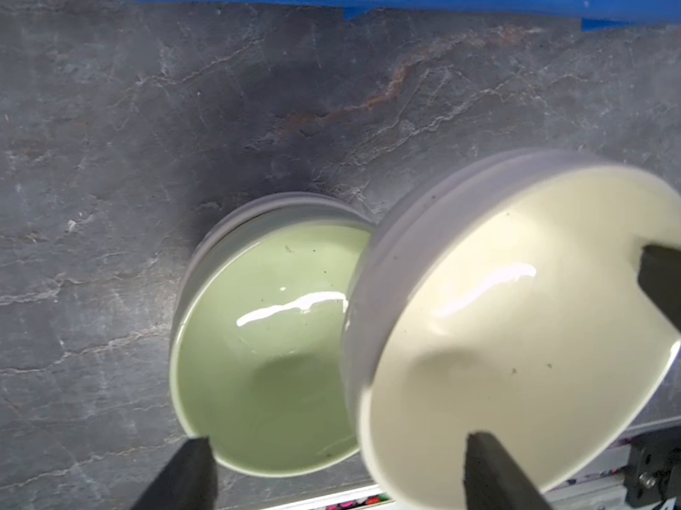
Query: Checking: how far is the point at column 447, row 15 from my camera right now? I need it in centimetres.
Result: It's about 24.6 cm away.
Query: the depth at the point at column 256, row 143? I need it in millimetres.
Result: It's about 241 mm away.
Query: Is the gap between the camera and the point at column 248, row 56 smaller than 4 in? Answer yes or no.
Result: no
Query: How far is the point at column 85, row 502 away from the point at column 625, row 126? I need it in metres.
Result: Straight line: 0.426 m.
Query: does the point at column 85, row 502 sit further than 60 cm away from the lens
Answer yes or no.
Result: no
